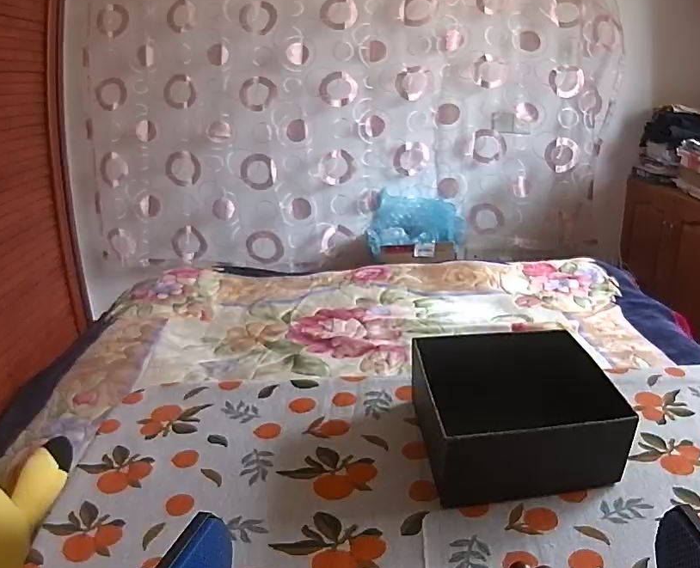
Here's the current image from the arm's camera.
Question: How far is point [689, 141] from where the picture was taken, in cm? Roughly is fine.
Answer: 165

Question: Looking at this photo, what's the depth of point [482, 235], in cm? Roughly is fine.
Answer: 222

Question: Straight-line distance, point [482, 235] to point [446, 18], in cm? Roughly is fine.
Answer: 95

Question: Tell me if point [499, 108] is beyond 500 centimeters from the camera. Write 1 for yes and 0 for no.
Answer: 0

